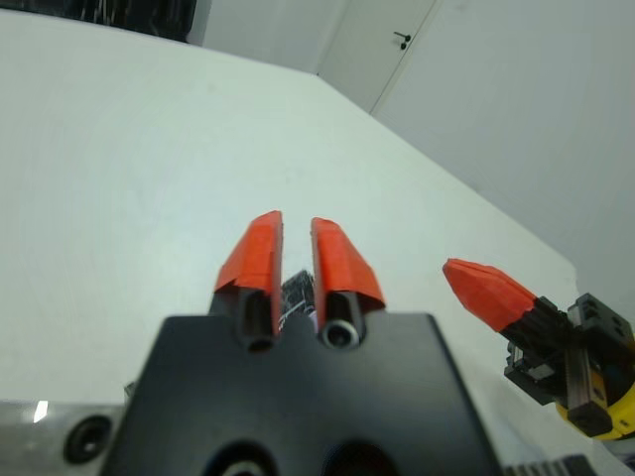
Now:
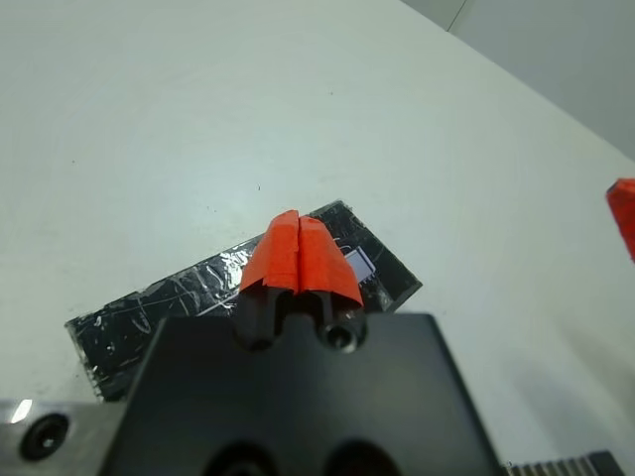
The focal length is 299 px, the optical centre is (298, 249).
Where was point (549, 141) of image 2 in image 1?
[442, 234]
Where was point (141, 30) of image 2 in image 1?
[141, 180]
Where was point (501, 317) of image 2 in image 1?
hidden
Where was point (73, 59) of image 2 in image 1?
[95, 208]
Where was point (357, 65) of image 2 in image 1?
[299, 191]
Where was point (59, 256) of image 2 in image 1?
[102, 361]
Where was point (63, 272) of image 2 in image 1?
[106, 372]
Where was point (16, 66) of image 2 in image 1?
[52, 216]
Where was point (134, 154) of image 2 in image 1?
[147, 279]
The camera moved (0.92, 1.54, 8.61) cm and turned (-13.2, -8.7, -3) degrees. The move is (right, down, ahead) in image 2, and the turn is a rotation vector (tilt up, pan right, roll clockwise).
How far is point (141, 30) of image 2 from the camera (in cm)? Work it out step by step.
Match in image 1: (141, 180)
Lens distortion: small
Without the rotation = (141, 180) rotated by (13.2, 8.7, 3) degrees = (190, 102)
Disparity in y = 102 - 30 = 72 px
Pixels from centre = 102 - 249 = -147 px
Depth = (focal length * move down - pixels from centre * move ahead) / disparity = (299 * 1.54 - (-147) * 8.61) / 72 = (460.46 - (-1265.67)) / 72 = 1726.13 / 72 = 24.0 cm
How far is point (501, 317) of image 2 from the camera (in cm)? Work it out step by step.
Match in image 1: hidden, so can't triangulate
Depth by eye: about 19.7 cm
